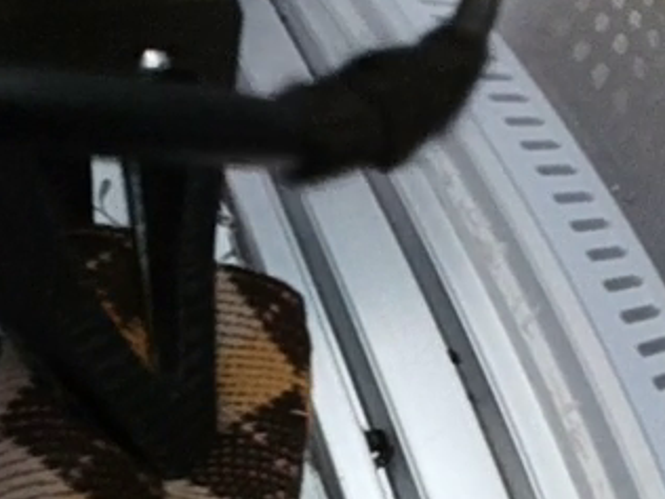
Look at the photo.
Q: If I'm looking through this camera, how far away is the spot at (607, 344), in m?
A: The camera is 0.191 meters from the spot at (607, 344).
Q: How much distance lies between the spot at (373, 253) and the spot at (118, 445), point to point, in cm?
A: I'd say 10.3 centimeters.
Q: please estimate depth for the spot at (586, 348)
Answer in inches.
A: Estimated at 7.4 inches.
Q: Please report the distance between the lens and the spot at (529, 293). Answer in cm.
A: 19.3 centimeters or so.
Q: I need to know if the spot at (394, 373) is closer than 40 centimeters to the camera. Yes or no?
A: Yes.
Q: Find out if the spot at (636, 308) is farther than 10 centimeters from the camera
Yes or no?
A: Yes.
